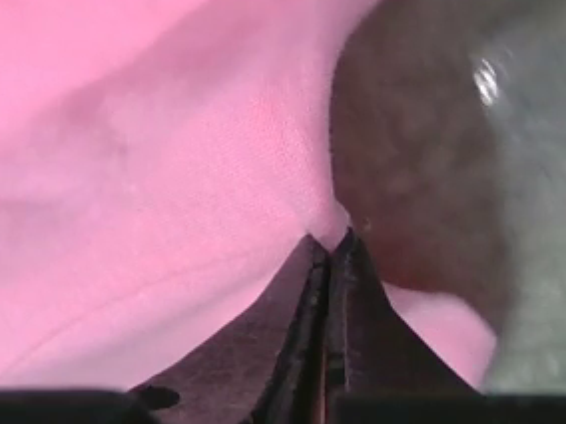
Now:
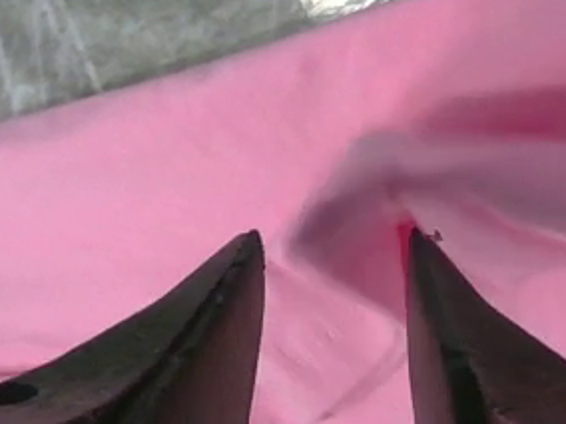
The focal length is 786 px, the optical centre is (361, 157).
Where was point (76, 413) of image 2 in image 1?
on the gripper
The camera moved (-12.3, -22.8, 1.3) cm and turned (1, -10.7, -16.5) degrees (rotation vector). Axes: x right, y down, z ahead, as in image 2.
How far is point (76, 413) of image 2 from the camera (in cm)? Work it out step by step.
Same point in image 1: it moves with the camera, so can't triangulate
Estimated depth ≈ 6.6 cm
